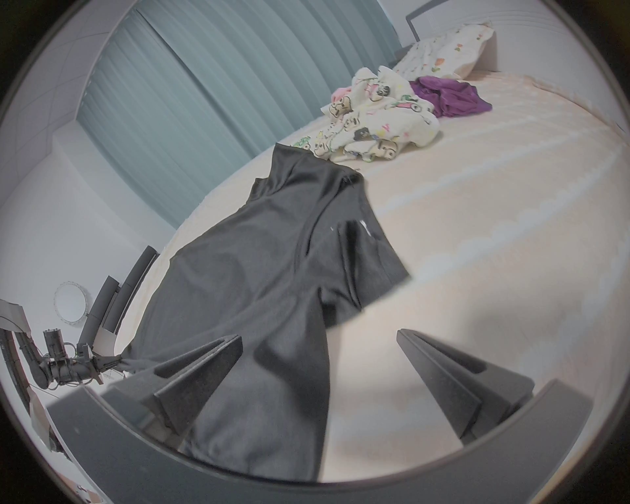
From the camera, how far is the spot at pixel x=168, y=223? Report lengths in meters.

~1.993 meters

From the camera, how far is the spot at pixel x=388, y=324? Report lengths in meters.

~0.088 meters

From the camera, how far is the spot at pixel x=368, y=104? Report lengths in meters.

~0.200 meters

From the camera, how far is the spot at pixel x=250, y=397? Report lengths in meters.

~0.091 meters

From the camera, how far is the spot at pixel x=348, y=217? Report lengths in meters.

~0.161 meters

